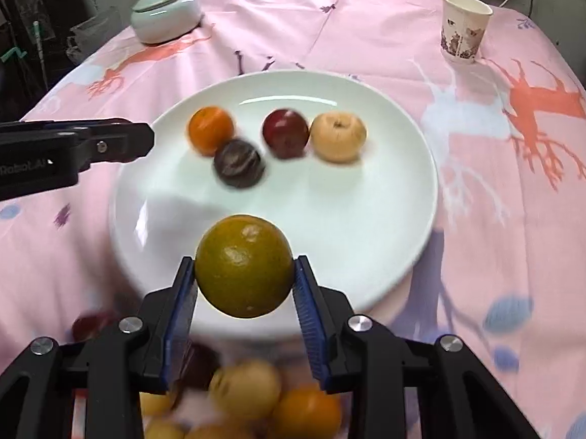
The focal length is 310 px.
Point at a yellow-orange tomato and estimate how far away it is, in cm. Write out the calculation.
Location: (209, 128)
Opposite edges: (192, 145), (227, 112)
Size in the image = √((227 - 192)² + (145 - 112)²) = 48 px
Actual size ≈ 4.3 cm
Distance = focal length × actual size / size in the image = 310 × 4.3 / 48 = 27.8 cm
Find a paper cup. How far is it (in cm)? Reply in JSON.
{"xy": [466, 16], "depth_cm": 26.3}
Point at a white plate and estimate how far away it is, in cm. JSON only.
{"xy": [362, 220], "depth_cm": 21.4}
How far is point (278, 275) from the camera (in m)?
0.106
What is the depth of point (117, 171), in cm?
31.3
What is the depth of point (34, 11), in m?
1.211
